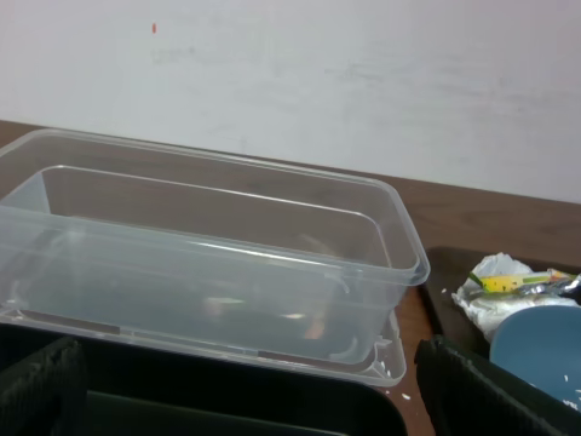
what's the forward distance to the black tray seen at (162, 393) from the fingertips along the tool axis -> around 11.1 cm
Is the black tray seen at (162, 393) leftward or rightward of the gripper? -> left
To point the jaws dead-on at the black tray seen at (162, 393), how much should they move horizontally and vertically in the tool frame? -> 5.7 cm to the left / 14.5 cm down
